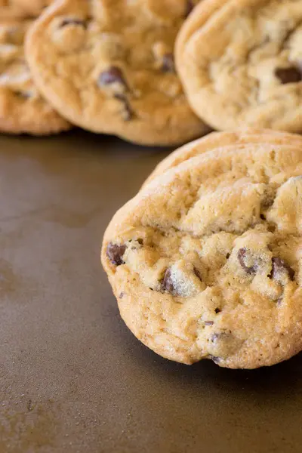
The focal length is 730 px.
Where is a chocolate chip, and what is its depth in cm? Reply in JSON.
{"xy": [112, 77], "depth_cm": 31.0}
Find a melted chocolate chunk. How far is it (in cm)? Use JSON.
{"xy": [242, 262], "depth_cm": 22.7}
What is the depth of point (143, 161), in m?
0.315
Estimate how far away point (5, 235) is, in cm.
28.0
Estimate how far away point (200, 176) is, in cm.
24.4
